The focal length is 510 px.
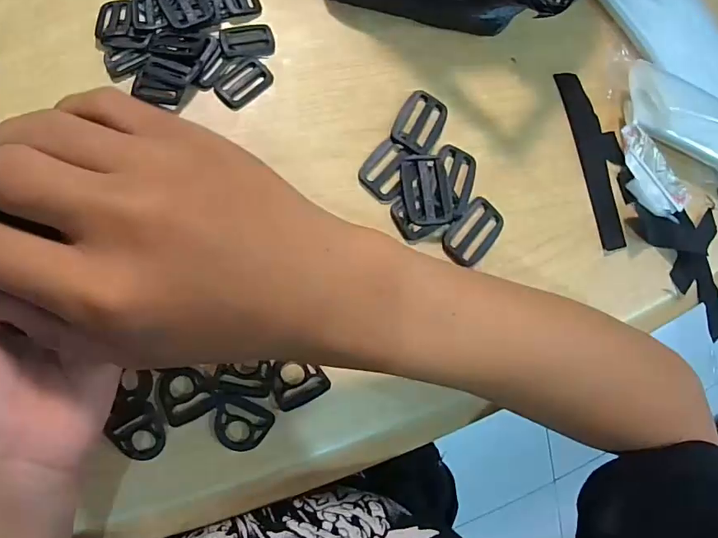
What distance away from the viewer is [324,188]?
28.8 centimetres

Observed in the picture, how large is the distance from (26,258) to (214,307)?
0.057m

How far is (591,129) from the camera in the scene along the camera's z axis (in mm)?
346

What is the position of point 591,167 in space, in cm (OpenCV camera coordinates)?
(17.2, -7.8, 34.5)

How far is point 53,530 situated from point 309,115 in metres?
0.256

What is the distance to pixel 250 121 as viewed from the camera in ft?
0.925

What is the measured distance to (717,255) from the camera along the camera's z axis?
380 millimetres

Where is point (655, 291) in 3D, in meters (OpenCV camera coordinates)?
(0.233, 0.012, 0.351)

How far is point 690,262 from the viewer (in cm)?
36.5

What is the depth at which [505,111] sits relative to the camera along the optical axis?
329mm

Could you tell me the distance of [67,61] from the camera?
0.849ft

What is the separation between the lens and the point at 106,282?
12.2cm

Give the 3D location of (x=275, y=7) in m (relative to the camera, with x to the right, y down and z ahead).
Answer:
(-0.050, -0.172, 0.297)

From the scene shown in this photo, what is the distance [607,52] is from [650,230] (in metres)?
0.152

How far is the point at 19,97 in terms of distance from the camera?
0.817 feet
